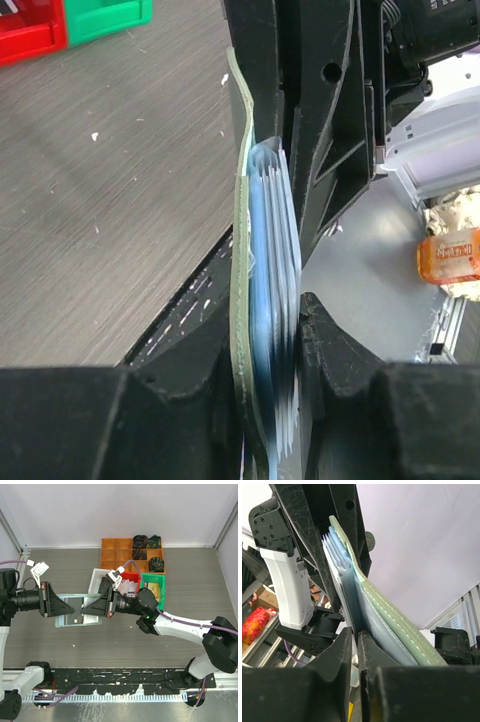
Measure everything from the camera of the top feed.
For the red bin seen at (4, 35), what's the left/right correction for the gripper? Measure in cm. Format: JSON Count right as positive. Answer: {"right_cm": -24.5}
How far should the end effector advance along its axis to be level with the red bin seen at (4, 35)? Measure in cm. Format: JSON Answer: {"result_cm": 31.2}
